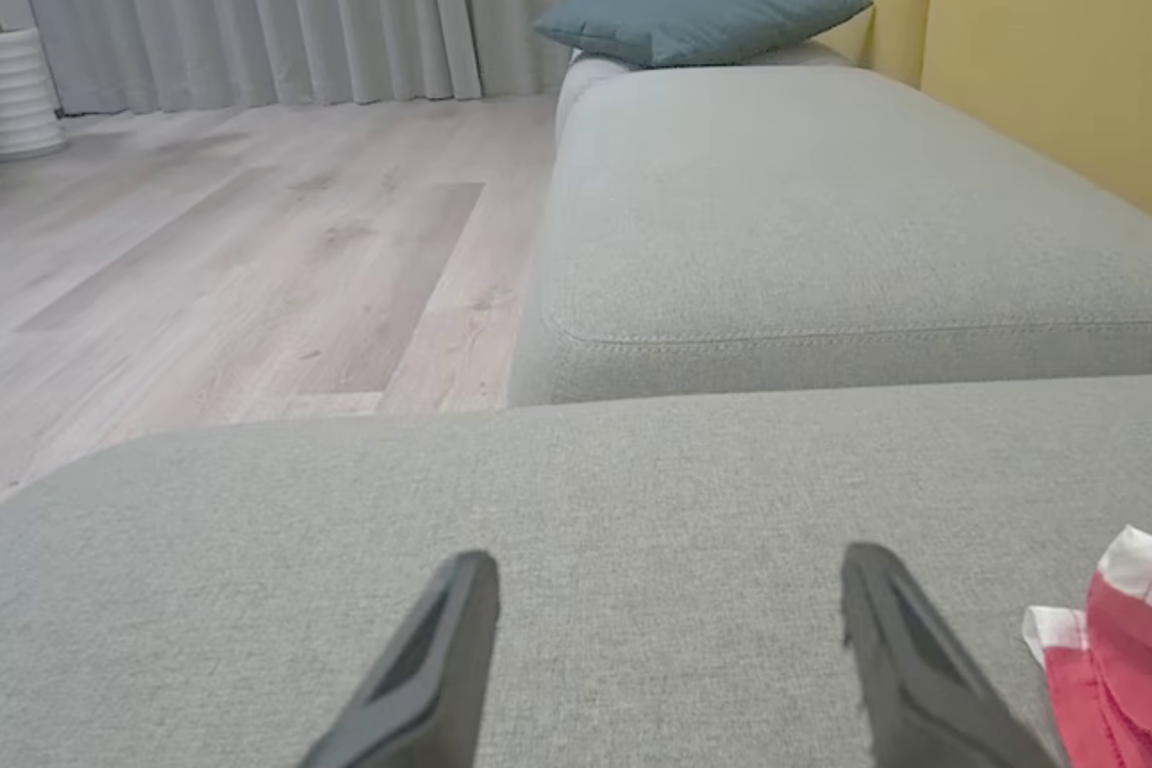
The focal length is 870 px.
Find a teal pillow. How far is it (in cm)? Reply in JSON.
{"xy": [726, 11], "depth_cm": 153.3}
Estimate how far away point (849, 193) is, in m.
0.732
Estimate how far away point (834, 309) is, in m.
0.599
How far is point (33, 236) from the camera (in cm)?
201.6
